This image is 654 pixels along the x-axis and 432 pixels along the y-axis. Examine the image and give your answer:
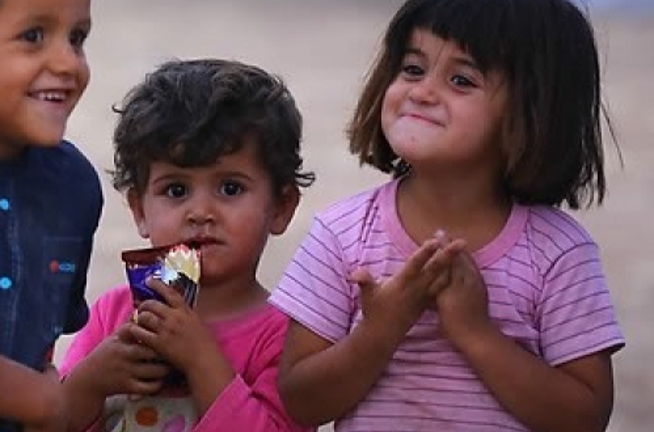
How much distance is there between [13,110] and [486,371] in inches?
34.7

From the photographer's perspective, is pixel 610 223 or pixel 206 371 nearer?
pixel 206 371

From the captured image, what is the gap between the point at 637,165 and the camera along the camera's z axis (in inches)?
984

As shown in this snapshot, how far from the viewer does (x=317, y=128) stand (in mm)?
26609

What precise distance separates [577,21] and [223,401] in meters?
0.88

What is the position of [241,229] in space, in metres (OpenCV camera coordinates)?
(-0.15, 0.02, 7.94)

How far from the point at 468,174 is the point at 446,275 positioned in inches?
18.4

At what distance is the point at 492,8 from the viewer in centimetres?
753

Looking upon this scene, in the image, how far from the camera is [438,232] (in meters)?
7.34

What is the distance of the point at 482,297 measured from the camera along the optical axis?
719cm

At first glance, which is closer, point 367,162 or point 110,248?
point 367,162

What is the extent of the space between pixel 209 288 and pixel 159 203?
177 millimetres

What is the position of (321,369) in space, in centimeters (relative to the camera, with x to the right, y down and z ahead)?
(-1, 25, 735)

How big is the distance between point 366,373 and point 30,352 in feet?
1.85

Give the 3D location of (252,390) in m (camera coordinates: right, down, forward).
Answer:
(-0.13, 0.30, 7.77)

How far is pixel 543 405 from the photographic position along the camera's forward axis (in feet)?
23.9

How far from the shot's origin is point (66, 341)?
601 inches

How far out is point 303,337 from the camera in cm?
750

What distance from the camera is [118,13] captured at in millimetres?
38543

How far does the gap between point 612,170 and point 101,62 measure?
811cm
